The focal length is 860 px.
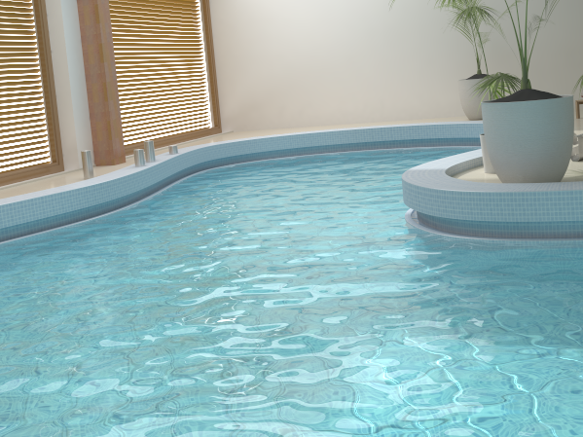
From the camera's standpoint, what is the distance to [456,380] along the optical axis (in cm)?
342

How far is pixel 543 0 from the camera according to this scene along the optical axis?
1391 centimetres

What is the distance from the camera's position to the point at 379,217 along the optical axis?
23.4 ft

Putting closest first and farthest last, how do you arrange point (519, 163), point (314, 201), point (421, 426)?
point (421, 426)
point (519, 163)
point (314, 201)

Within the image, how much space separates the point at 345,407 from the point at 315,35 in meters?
12.5

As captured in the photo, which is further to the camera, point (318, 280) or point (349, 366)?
point (318, 280)

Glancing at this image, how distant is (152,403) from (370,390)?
858mm

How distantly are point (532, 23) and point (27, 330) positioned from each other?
11444 millimetres

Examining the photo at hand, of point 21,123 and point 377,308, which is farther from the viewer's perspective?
point 21,123

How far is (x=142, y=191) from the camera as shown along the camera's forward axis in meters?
9.73

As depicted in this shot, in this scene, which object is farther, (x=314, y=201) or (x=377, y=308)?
(x=314, y=201)

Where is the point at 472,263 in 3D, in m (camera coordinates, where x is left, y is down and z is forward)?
(-1.10, 0.27, 5.29)

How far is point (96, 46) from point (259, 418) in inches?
341

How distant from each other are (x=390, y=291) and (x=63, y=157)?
7.20 metres

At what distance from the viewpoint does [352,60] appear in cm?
1504

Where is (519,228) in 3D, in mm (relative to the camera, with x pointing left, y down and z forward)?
(-1538, 63, 5863)

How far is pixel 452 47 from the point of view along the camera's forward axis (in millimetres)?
14494

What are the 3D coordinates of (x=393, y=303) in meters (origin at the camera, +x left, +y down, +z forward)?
(-0.54, 0.44, 4.57)

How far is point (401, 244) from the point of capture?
236 inches

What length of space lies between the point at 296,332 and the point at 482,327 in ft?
2.88

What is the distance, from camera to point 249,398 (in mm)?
3422

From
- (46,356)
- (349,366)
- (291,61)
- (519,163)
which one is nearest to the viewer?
(349,366)

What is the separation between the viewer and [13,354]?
4.26 metres
